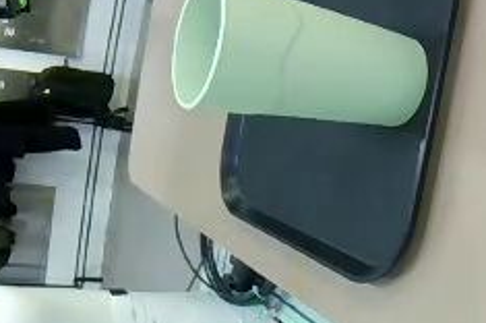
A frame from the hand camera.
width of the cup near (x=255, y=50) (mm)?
72 mm

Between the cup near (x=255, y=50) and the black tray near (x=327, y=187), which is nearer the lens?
the cup

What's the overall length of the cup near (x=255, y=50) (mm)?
174 mm

